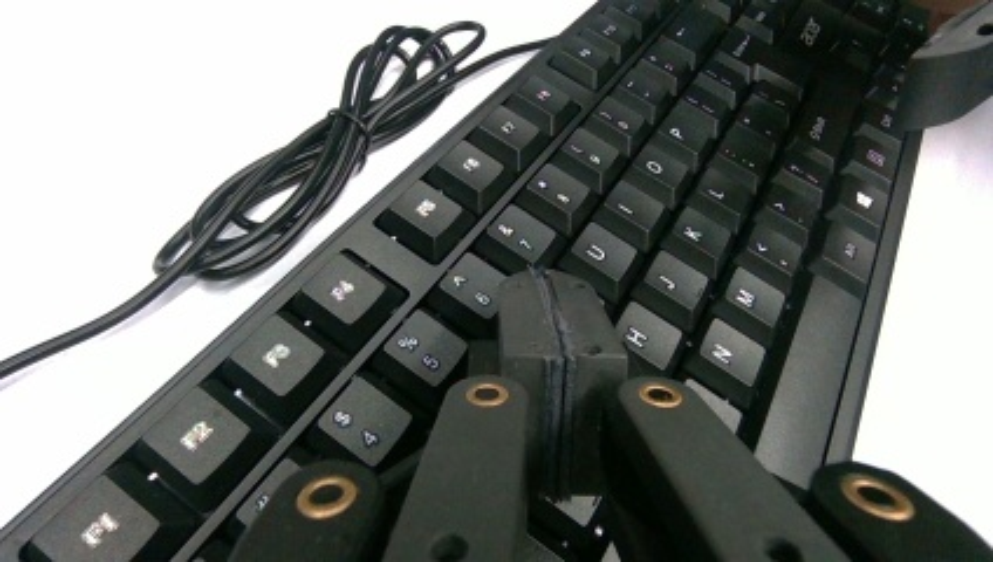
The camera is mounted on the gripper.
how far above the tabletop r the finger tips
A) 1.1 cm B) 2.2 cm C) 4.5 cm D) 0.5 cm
B

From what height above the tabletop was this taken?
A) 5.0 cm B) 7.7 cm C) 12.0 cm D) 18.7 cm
C

